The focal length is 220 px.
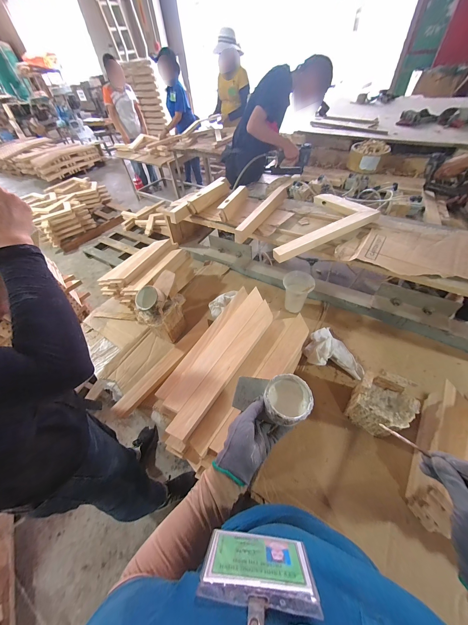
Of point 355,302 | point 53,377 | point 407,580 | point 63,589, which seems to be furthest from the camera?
point 63,589

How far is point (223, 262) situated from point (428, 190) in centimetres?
126.5

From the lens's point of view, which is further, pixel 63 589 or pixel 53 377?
pixel 63 589

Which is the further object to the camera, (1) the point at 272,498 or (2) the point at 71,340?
(1) the point at 272,498

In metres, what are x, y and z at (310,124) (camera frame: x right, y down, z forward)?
(0.655, -1.615, 1.904)

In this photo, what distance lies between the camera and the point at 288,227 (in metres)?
0.883

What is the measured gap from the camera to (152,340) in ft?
2.895

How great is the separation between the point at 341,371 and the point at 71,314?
30.12 inches

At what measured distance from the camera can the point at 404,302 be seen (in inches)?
33.03

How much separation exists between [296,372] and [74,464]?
2.137 ft

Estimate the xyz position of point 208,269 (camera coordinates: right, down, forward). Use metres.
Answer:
(-0.131, -0.218, 1.130)

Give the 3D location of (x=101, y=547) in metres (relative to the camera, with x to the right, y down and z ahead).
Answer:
(-0.643, 1.141, 1.076)

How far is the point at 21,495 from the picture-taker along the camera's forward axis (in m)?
0.452

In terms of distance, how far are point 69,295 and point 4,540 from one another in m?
1.214

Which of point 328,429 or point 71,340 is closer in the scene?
point 71,340

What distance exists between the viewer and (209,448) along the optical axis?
1.604ft

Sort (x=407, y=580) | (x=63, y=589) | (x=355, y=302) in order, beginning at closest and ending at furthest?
1. (x=407, y=580)
2. (x=355, y=302)
3. (x=63, y=589)

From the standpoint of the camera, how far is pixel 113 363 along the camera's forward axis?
2.726 ft

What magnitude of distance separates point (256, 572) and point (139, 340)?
2.648 feet

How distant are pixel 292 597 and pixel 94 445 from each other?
0.559m

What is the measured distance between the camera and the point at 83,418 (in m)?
0.549

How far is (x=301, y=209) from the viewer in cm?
96.2

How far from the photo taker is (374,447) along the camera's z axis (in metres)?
0.624
